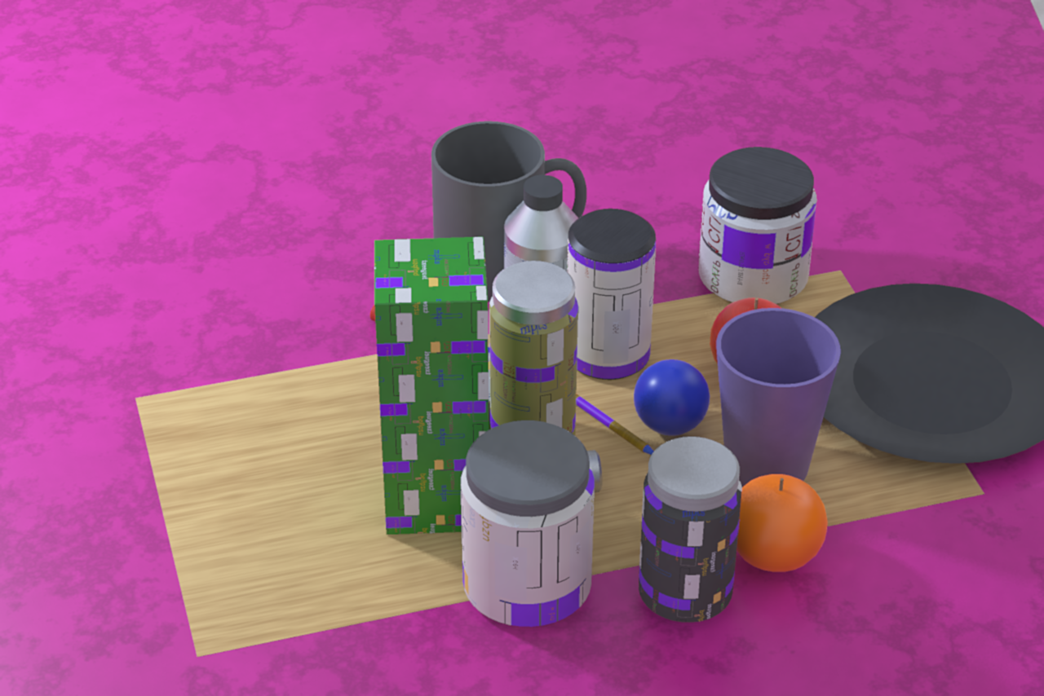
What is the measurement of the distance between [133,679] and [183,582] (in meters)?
0.093

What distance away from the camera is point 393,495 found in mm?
1591

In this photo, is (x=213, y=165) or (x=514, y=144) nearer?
(x=514, y=144)

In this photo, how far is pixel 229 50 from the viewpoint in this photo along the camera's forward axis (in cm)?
210.8

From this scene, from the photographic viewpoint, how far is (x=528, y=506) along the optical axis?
1.472m

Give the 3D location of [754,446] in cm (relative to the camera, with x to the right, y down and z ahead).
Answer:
(16.6, 7.0, 161.7)

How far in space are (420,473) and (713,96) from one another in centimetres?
61.8

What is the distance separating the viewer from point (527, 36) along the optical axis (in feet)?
6.981

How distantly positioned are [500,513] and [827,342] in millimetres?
291

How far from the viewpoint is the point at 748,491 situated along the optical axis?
5.146 ft

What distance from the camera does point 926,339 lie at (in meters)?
1.779

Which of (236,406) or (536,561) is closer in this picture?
(536,561)

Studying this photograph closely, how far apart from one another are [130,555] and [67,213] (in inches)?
16.51

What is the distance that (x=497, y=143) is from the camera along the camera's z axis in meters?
1.826

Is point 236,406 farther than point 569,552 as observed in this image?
Yes

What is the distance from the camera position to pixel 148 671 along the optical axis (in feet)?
4.977

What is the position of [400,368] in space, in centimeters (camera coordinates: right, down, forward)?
(-8.2, 1.4, 151.6)
